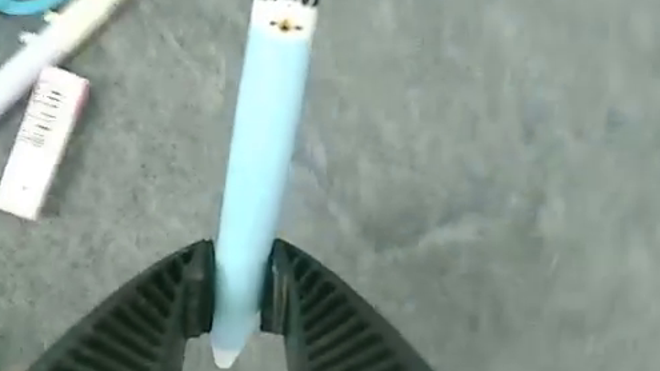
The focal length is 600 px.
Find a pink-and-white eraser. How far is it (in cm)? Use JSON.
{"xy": [59, 94], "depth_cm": 23.1}
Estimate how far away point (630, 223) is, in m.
0.303
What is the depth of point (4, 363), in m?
0.243
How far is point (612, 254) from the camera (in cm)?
30.1
